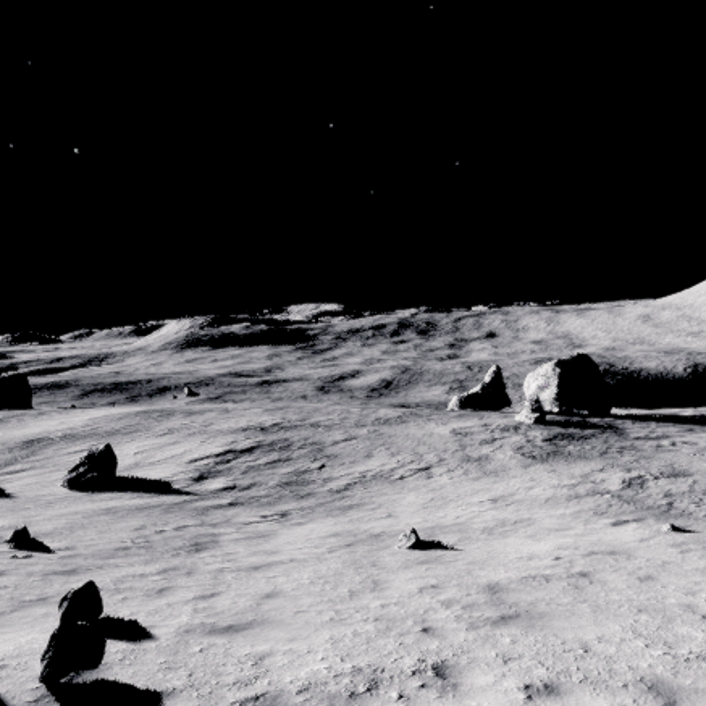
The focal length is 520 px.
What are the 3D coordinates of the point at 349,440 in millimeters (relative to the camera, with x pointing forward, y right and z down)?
(36904, -504, 6322)

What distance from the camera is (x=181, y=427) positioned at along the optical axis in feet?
150

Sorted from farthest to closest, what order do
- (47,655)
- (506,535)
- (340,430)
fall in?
1. (340,430)
2. (506,535)
3. (47,655)

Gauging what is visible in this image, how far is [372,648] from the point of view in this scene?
685cm

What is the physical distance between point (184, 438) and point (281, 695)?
3716 cm

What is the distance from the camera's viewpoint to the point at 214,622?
25.2 ft

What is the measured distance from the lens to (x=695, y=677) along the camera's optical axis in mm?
6142

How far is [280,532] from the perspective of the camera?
641 inches

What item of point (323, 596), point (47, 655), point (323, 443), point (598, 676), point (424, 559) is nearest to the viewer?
point (47, 655)

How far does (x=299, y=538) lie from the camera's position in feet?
50.4

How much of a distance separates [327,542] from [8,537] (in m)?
9.15

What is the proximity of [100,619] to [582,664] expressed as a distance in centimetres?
675

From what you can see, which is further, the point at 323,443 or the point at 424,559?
the point at 323,443

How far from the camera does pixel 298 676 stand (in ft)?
19.5

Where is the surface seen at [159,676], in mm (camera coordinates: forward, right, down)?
(5713, -2250, 3727)

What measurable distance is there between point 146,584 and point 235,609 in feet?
9.08

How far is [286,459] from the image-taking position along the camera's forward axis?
31339 millimetres

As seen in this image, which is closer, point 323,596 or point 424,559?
point 323,596

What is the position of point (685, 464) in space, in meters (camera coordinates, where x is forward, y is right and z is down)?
(26.34, 15.24, 5.29)

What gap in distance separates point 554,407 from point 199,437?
32869 mm

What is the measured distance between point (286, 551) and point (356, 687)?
27.2 feet

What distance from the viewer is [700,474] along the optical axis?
23.8 meters

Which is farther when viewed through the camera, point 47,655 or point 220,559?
point 220,559
